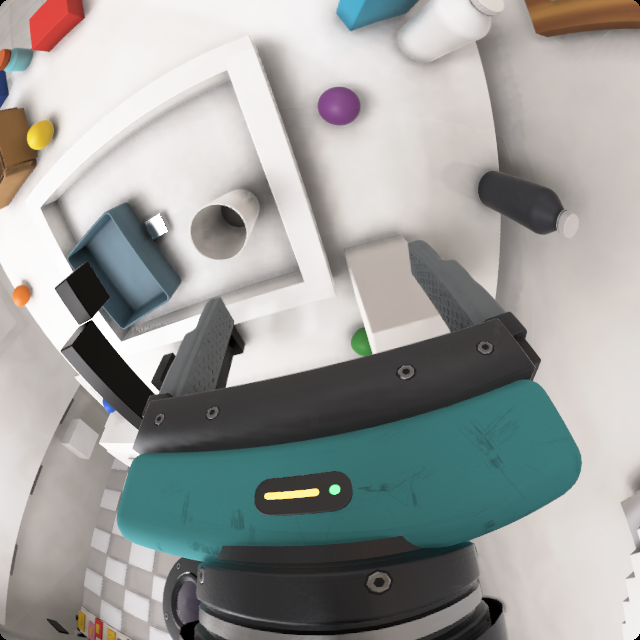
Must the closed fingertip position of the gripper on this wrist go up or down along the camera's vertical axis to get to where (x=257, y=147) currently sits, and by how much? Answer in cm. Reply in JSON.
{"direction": "up", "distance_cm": 19.2}

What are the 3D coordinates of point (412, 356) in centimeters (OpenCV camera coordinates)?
(2.2, 0.9, 6.2)

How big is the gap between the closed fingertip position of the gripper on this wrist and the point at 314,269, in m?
0.243

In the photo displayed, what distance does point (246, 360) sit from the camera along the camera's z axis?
1.885 feet

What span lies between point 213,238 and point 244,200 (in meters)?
0.064

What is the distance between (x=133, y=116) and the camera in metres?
0.225

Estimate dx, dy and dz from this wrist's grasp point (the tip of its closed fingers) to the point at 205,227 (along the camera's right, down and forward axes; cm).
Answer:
(-14.3, -9.7, 15.8)

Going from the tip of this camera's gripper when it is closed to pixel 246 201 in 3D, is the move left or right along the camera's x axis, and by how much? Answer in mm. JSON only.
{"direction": "left", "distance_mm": 89}

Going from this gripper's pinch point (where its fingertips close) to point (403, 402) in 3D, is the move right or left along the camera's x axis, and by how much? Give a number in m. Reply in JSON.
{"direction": "right", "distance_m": 0.020}

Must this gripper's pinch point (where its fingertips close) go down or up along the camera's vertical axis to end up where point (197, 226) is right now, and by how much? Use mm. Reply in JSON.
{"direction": "up", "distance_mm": 90}

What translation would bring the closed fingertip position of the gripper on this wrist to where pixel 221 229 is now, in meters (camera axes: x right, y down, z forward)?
(-0.136, -0.107, 0.198)

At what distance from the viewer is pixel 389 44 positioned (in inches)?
9.15

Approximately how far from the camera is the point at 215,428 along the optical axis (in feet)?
0.200

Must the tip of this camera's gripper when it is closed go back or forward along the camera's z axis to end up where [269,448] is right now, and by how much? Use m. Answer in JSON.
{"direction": "back", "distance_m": 0.098}

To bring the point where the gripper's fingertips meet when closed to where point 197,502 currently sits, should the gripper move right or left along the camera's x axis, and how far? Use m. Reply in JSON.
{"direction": "left", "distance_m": 0.023}

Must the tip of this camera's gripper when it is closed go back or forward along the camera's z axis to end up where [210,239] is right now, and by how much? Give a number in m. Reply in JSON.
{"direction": "forward", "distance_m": 0.163}

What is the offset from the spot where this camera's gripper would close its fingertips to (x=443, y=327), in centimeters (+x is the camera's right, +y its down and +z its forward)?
(13.0, 2.8, 10.8)

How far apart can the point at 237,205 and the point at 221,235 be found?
0.082 metres

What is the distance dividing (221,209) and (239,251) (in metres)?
0.123

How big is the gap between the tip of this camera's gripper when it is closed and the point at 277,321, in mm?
374
